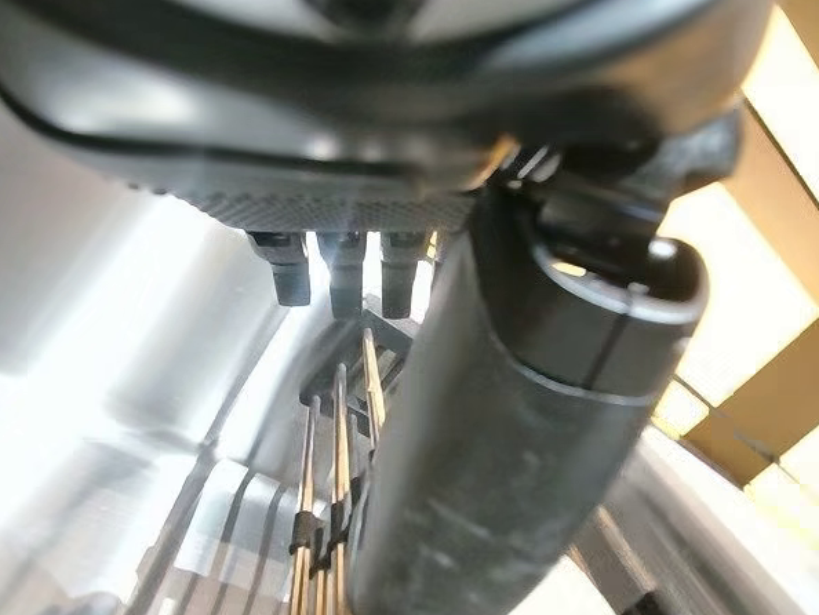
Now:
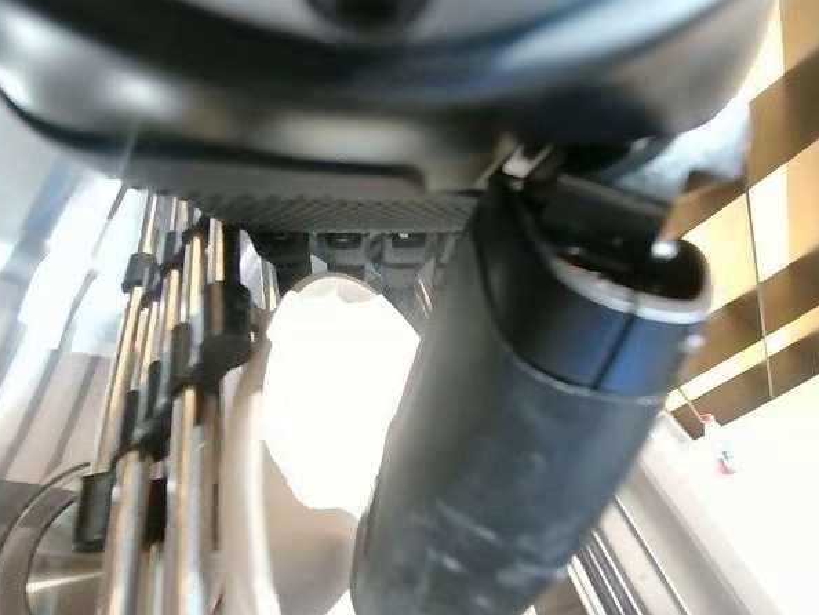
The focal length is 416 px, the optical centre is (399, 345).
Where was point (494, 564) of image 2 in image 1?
on the gripper
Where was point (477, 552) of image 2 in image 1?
on the gripper
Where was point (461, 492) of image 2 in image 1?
on the gripper
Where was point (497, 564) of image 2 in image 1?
on the gripper
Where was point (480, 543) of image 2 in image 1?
on the gripper
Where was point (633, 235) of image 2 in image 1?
on the gripper
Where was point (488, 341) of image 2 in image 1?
on the gripper
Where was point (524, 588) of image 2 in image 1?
on the gripper
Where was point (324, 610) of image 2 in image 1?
out of view
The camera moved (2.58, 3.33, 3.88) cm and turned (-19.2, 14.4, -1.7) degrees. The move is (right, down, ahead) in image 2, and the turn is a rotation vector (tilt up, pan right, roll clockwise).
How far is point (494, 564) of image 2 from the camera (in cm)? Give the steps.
Same point in image 1: it moves with the camera, so can't triangulate
Depth: about 6.4 cm
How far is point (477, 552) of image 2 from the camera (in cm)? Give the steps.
Same point in image 1: it moves with the camera, so can't triangulate
Depth: about 6.3 cm
